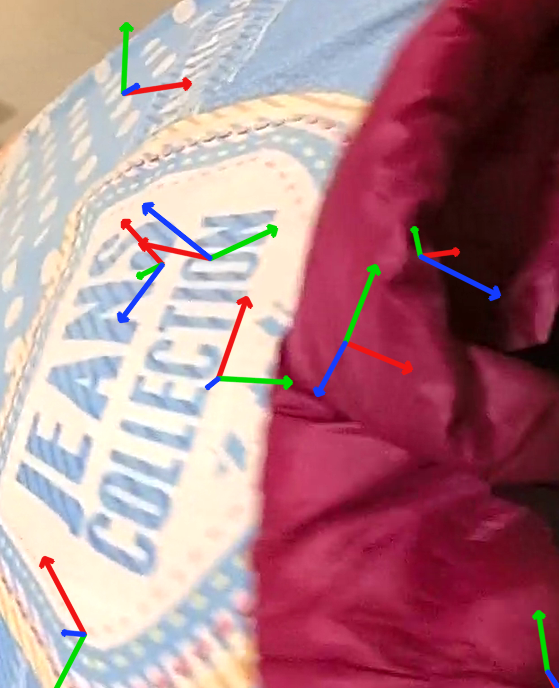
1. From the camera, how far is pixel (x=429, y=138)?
about 3.8 inches
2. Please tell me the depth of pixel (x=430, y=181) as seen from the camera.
about 3.6 inches
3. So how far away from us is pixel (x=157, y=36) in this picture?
about 20.3 inches
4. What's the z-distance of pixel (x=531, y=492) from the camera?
about 3.4 inches
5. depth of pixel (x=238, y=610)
about 6.3 inches
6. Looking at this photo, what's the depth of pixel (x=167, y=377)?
about 9.1 inches
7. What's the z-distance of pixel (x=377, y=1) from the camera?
about 10.8 inches
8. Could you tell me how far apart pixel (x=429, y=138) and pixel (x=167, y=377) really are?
about 6.4 inches
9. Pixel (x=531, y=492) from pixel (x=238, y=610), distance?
about 4.4 inches
